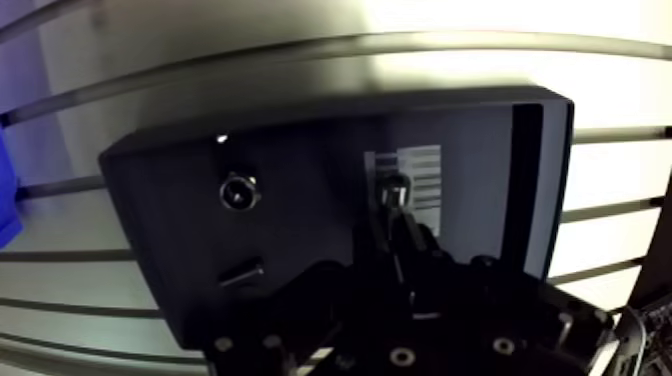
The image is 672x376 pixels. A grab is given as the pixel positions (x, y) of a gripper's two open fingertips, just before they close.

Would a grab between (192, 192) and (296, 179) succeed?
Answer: Yes

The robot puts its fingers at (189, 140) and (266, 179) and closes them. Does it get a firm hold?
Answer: No

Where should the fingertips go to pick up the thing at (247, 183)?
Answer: [[204, 167], [281, 204]]

